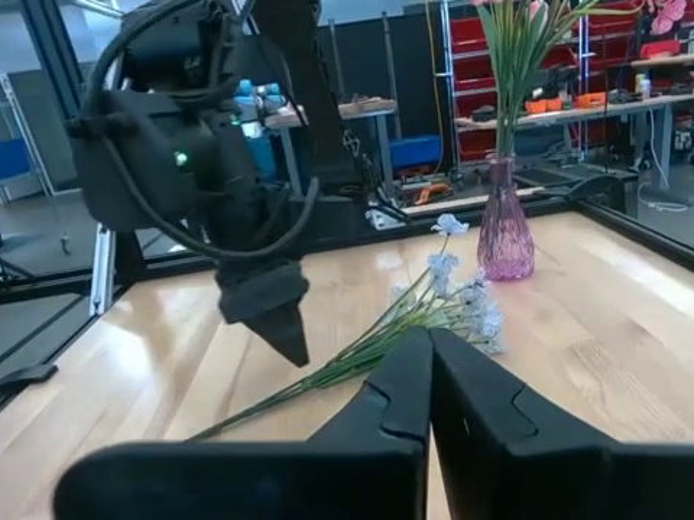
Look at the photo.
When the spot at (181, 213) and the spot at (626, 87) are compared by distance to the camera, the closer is the spot at (181, 213).
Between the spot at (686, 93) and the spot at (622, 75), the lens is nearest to the spot at (686, 93).
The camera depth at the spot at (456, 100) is 13.2 feet.
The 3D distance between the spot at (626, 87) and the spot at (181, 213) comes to 13.3 feet.
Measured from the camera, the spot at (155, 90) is 1.1 feet away.
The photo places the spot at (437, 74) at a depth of 13.4 feet.
